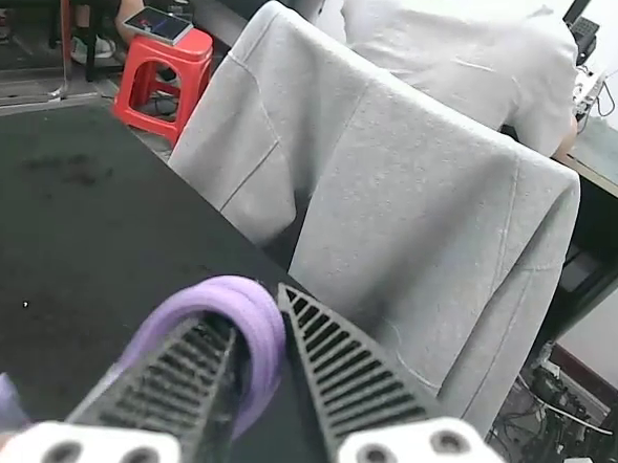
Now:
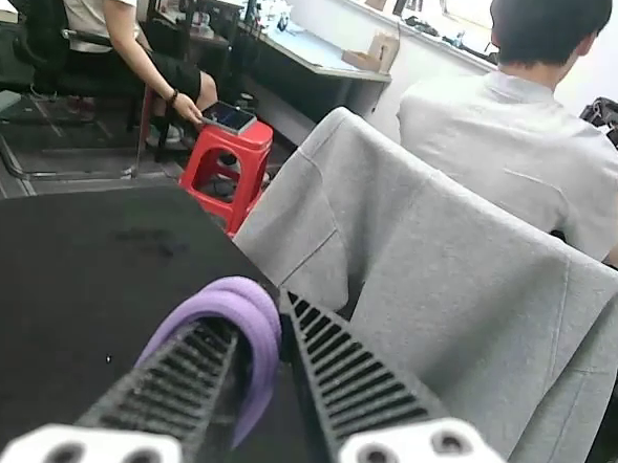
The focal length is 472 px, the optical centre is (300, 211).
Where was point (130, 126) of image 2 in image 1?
[53, 41]
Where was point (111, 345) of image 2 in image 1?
[30, 287]
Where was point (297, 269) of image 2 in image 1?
[239, 188]
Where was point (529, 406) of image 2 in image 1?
[477, 307]
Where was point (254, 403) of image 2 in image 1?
on the gripper
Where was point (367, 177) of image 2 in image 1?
[307, 81]
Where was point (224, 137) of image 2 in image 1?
[158, 49]
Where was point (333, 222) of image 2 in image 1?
[273, 134]
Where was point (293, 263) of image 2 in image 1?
[234, 182]
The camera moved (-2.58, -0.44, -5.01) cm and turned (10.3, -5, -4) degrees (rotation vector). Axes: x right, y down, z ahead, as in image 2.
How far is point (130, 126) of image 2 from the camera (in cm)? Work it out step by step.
In image 1: (53, 41)
Lens distortion: small
Corrected for the turn = (53, 41) rotated by (-10.3, 5, 4) degrees = (122, 123)
Parallax in x = 122 - 130 = -8 px, too small to triangulate
Depth: about 239.3 cm
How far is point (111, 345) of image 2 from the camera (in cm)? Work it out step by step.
In image 1: (30, 287)
Lens distortion: small
Corrected for the turn = (30, 287) rotated by (-10.3, 5, 4) degrees = (65, 354)
Parallax in x = 65 - 111 = -46 px
Pixels from centre = 65 - 300 = -235 px
Depth = (focal length * move right - pixels from centre * move ahead) / parallax = (472 * (-2.58) - (-235) * (-5.01)) / (-46) = (-1217.76 - 1177.35) / (-46) = -2395.11 / (-46) = 52.1 cm
